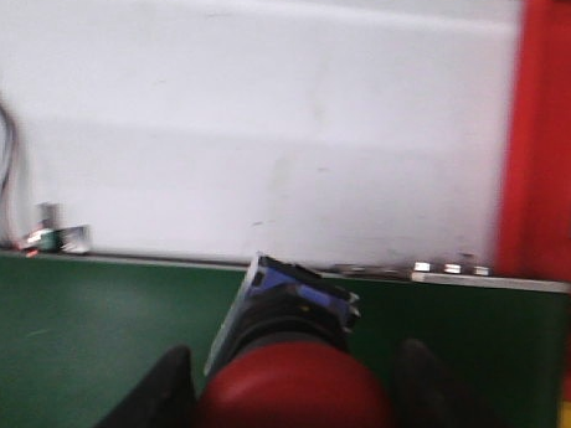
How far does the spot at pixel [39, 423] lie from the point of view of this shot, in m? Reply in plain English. The z-distance from the camera to the spot at pixel [39, 423] is 0.280 m.
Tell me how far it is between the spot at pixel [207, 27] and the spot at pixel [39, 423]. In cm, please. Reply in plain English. Going straight from the spot at pixel [207, 27] to the spot at pixel [39, 423] covers 23.0 cm.
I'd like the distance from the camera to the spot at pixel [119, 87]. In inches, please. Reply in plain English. The camera sees the spot at pixel [119, 87] at a depth of 14.2 in.
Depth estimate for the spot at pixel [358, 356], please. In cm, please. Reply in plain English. From the viewpoint of this photo, the spot at pixel [358, 356] is 28.2 cm away.
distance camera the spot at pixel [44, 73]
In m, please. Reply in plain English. Along the camera's viewing axis, the spot at pixel [44, 73] is 0.360 m out.
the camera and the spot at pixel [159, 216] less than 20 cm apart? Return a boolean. false
